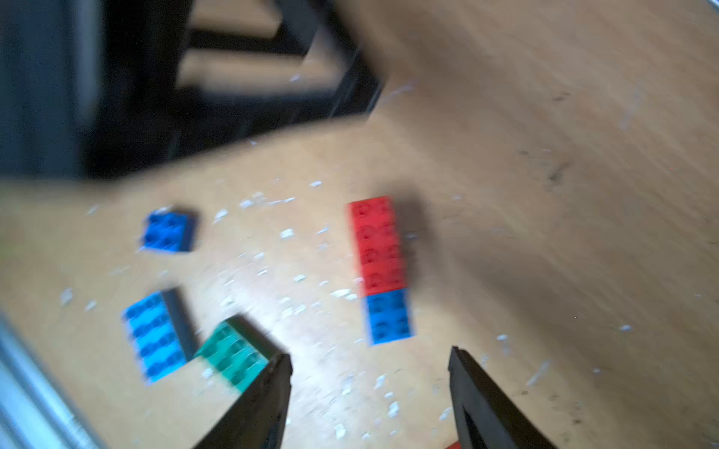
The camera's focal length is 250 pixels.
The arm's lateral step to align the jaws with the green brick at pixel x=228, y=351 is 0.114 meters left.
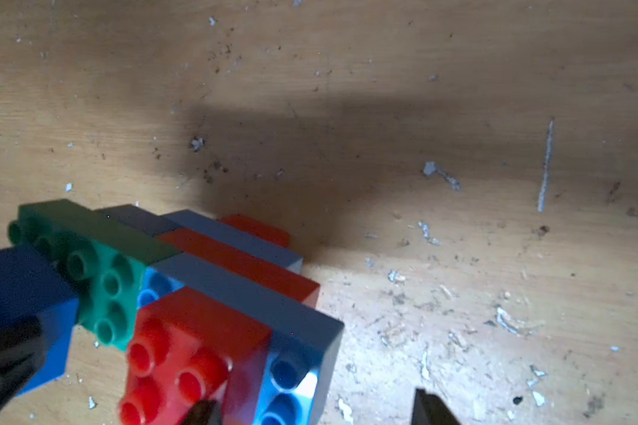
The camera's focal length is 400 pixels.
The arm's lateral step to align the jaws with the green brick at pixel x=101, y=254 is 0.069 meters left.
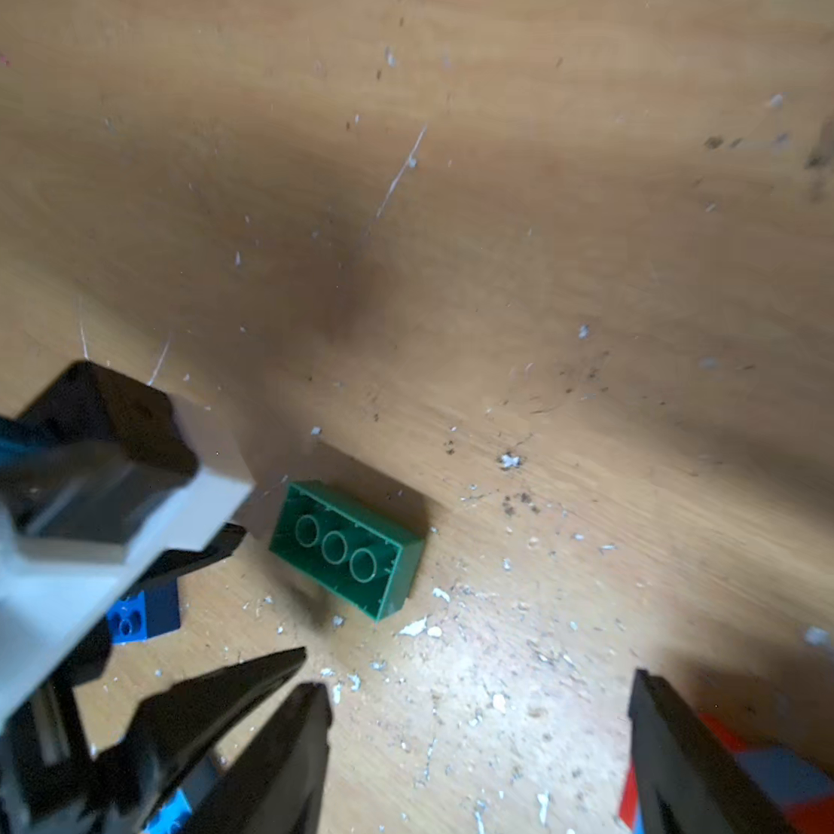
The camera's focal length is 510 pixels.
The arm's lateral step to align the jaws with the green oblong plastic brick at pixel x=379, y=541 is 0.039 meters left.
